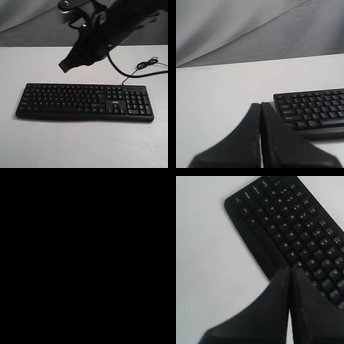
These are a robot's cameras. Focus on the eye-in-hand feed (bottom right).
Work out how far the gripper fingertips are from the keyboard located at (313, 243). Measure in cm. Digits only. Answer: 22.0
